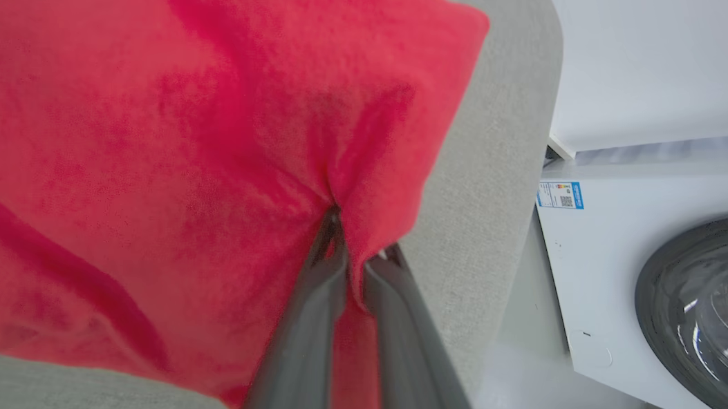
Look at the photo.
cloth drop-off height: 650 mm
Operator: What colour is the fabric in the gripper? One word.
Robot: Red
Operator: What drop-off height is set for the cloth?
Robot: The cloth drop-off height is set to 650 mm.
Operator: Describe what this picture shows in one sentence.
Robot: A gripper is pinching a red cloth over a grey surface, with a white front-loading washing machine off to the right.
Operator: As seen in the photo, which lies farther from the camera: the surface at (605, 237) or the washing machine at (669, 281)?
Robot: surface at (605, 237)
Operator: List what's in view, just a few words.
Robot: Red cloth, gripper jaws, grey surface, washing machine
